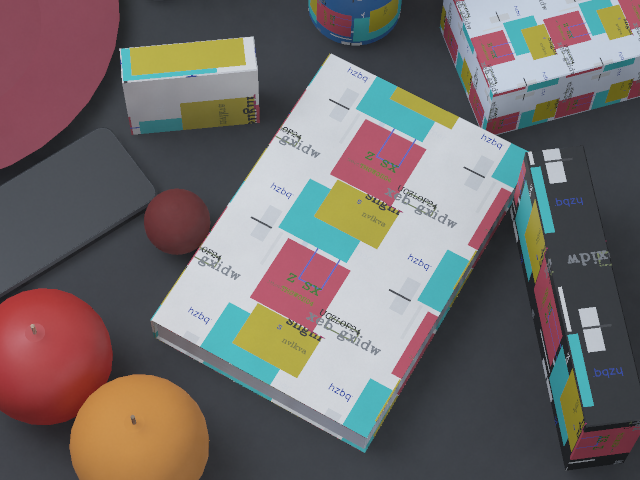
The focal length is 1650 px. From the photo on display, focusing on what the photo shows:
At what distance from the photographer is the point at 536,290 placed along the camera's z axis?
3.415 ft

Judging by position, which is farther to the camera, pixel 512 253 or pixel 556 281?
pixel 512 253

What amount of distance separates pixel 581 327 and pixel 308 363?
0.169m

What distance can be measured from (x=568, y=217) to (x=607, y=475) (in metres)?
0.162

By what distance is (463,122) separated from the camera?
1092 mm

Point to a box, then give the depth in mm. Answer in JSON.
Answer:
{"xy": [576, 309], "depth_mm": 977}

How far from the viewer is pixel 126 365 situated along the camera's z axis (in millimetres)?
1046

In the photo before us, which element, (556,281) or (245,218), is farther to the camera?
(245,218)

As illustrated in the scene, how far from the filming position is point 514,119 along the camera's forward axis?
110.9cm

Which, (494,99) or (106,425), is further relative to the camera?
(494,99)

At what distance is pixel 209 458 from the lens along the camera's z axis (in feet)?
3.348

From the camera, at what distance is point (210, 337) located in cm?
102.4

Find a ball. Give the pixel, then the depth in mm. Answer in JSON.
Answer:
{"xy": [177, 221], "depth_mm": 1045}

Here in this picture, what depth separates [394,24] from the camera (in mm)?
1149

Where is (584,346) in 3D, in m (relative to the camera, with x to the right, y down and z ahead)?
(0.155, 0.062, 0.967)

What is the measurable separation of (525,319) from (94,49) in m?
0.346

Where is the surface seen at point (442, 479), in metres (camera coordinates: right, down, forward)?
(0.075, 0.147, 1.017)

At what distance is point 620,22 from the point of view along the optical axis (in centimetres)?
109.2

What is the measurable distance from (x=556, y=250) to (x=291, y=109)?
231mm
